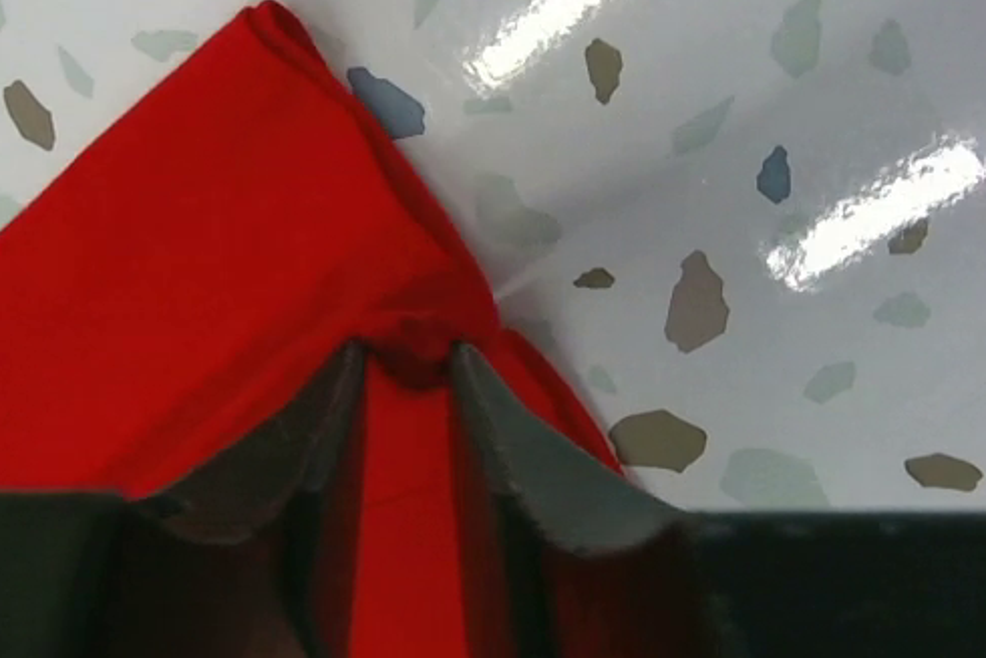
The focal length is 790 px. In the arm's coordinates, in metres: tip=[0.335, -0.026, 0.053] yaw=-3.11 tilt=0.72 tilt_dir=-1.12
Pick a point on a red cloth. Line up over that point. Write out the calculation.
Red cloth: at (246, 226)
Spot straight below the gripper: (458, 313)
Gap right in the image ≈ -0.054 m
Gap up in the image ≈ 0.017 m
Image right, in the arm's axes = (cos(yaw), sin(yaw)) = (cos(-3.11), sin(-3.11)) = (-1.000, -0.032)
Image up, in the arm's axes = (-sin(yaw), cos(yaw)) = (0.032, -1.000)
Move = gap right * image right + gap up * image up = -0.054 * (-1.000, -0.032) + 0.017 * (0.032, -1.000) = (0.055, -0.015) m
New position = tip + move = (0.335, -0.026) + (0.055, -0.015) = (0.390, -0.041) m
Length of the move = sqrt(0.055^2 + (-0.015)^2) = 0.057 m
Lined up before moving (within 0.02 m)? 0.057 >= 0.02, so no
